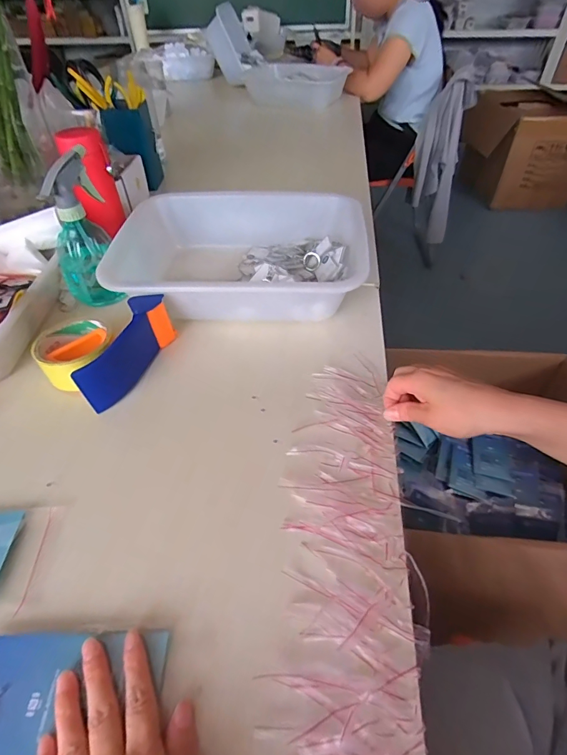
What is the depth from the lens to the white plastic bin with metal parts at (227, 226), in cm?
57.0
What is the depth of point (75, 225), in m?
0.504
